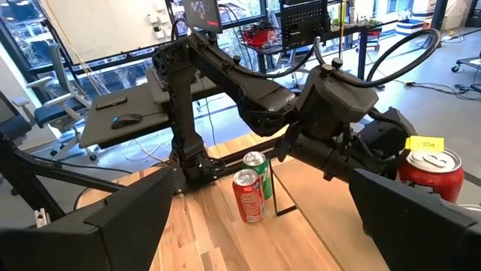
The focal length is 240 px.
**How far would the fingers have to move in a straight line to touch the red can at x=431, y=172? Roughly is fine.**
~26 centimeters

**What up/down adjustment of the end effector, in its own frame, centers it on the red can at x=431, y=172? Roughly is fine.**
8 centimeters down

